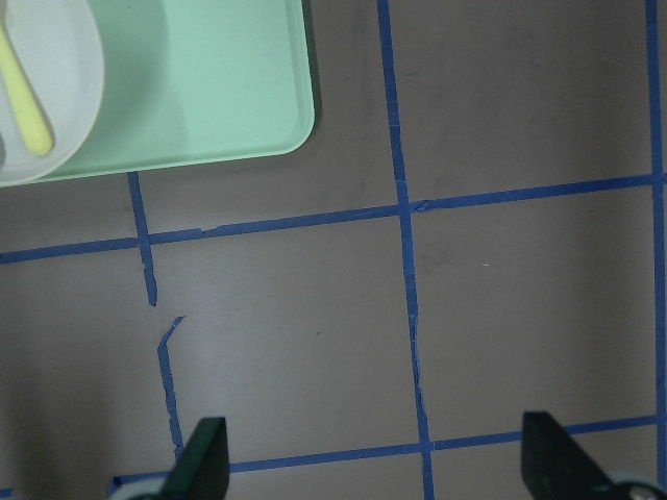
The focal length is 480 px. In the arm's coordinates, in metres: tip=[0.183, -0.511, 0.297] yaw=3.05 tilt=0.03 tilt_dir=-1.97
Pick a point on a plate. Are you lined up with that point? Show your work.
Plate: at (54, 36)
Where the gripper would land: (348, 288)
Offset right in the image ≈ -0.252 m
Offset up in the image ≈ 0.232 m
Image right, in the arm's axes = (cos(yaw), sin(yaw)) = (cos(3.05), sin(3.05)) = (-0.996, 0.091)
Image up, in the arm's axes = (-sin(yaw), cos(yaw)) = (-0.091, -0.996)
Move = offset right × image right + offset up × image up = -0.252 × (-0.996, 0.091) + 0.232 × (-0.091, -0.996) = (0.230, -0.254) m
Target = tip + move = (0.183, -0.511) + (0.230, -0.254) = (0.413, -0.765) m
Length of the move = √(0.230² + (-0.254)²) = 0.343 m
Lined up (within 0.02 m)? 0.343 ≥ 0.02, so no
